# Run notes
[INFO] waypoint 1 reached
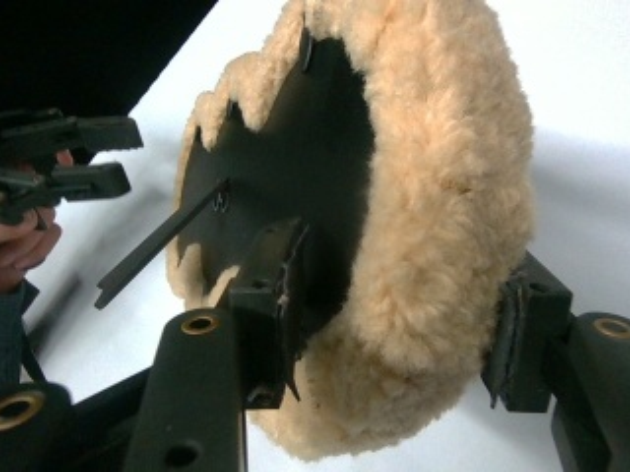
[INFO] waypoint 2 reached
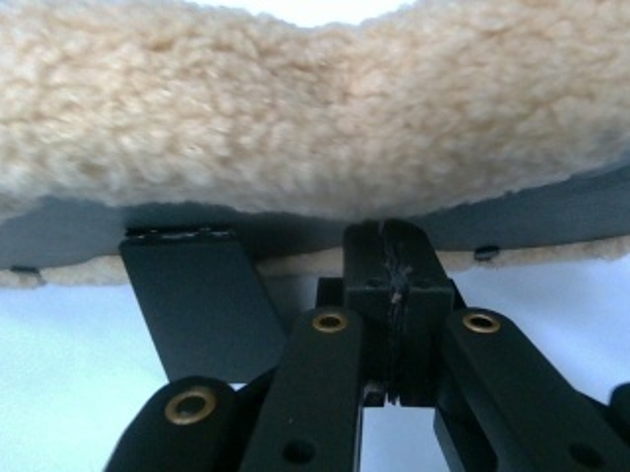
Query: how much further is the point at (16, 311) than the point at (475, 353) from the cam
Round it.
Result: 12 cm
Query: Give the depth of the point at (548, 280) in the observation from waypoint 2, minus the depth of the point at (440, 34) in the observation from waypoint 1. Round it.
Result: 9 cm
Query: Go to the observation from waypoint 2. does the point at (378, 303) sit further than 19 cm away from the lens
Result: No
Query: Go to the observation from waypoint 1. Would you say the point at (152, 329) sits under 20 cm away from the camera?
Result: No
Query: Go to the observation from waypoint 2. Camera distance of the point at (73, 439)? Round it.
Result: 16 cm
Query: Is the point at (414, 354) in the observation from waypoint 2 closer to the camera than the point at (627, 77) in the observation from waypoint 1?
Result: Yes
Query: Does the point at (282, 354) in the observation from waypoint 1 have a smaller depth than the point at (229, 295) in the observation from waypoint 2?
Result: Yes
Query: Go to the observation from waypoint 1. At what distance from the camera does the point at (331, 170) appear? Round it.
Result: 10 cm
